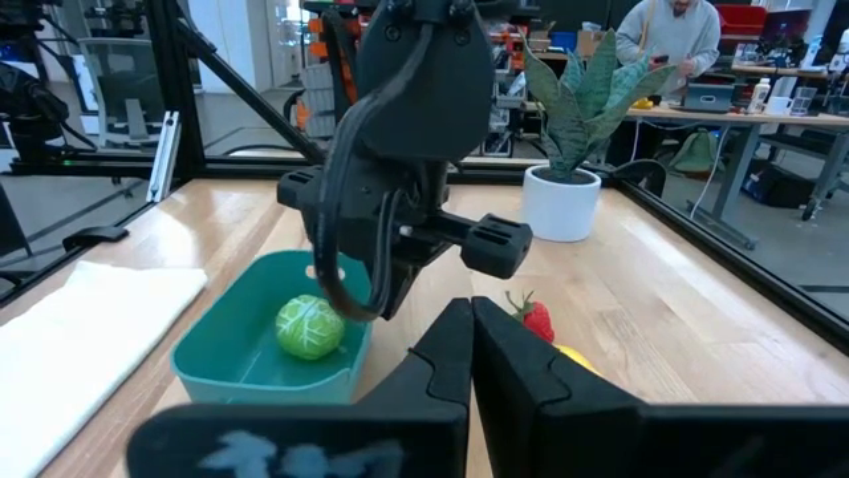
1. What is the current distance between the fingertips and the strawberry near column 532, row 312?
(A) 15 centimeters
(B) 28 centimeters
(B)
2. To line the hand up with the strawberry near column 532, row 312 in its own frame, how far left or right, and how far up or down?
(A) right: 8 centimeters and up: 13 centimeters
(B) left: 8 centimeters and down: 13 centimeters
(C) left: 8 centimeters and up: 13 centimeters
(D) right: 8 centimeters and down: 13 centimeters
(D)
